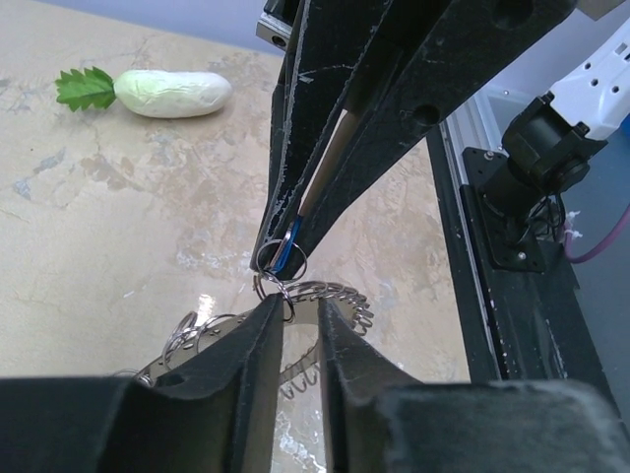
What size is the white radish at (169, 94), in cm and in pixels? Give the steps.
Physical size ≈ 12.9 cm
Edges: (115, 94), (231, 94)
Size in pixels = 231 - 115 = 116 px
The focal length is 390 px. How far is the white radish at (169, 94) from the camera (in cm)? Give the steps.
Depth = focal length × physical size / size in pixels = 390 × 12.9 / 116 = 43.4 cm
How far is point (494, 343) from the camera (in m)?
0.397
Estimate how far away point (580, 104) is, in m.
0.363
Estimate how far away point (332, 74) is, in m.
0.101
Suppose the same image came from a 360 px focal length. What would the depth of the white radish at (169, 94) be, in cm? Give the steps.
Depth = focal length × physical size / size in pixels = 360 × 12.9 / 116 = 40.0 cm
